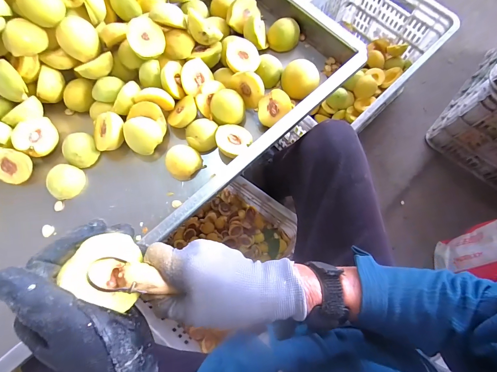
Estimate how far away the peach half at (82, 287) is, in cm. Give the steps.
Endpoints: (67, 260), (140, 260)
Real span ≈ 6.2 cm
Apparent span = 140 − 67 = 73 px
Focal length ≈ 260 px
Depth = focal length × real span / apparent span = 260 × 6.2 / 73 = 22.1 cm
